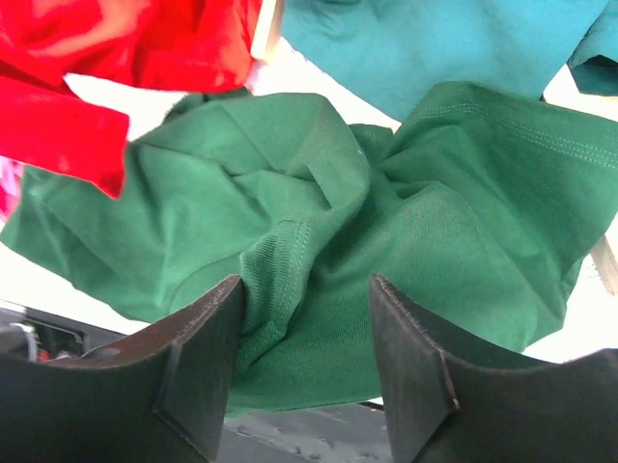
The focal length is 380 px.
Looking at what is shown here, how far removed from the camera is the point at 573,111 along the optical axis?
0.661 ft

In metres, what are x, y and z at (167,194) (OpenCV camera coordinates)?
(-0.117, -0.034, 0.312)

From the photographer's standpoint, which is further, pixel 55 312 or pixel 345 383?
pixel 55 312

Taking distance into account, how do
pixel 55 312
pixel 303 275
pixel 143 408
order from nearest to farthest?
pixel 143 408 → pixel 303 275 → pixel 55 312

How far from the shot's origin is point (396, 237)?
189 millimetres

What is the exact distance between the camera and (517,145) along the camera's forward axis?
22.8 centimetres

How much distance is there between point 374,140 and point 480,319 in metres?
0.151

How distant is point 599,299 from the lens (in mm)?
255

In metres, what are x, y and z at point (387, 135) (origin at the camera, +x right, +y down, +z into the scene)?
(0.059, -0.075, 0.284)

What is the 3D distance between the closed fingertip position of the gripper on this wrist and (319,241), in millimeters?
19

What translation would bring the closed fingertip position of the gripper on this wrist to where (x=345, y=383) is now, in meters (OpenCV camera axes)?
(0.016, 0.041, 0.005)

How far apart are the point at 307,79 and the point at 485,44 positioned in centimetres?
15.1

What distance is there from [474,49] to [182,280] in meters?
0.269

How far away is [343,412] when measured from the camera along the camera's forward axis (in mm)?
332

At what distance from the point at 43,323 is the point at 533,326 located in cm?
55.8

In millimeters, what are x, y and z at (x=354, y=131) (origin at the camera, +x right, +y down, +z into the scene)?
(35, -80, 292)

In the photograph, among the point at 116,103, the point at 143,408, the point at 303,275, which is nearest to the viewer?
the point at 143,408

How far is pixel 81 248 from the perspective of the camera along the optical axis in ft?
1.039

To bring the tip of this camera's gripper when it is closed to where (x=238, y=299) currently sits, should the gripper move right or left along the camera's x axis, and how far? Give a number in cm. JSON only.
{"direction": "left", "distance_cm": 2.4}

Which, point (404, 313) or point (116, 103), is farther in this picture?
point (116, 103)

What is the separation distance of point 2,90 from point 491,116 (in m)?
0.276

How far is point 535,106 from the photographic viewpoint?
21.4 centimetres

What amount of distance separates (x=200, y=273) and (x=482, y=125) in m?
0.225

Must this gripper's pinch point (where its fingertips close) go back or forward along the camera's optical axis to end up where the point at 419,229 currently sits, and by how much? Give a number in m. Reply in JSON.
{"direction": "forward", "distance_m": 0.042}

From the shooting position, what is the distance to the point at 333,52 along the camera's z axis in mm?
323

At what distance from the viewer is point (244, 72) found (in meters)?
0.327

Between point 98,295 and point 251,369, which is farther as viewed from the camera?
point 98,295
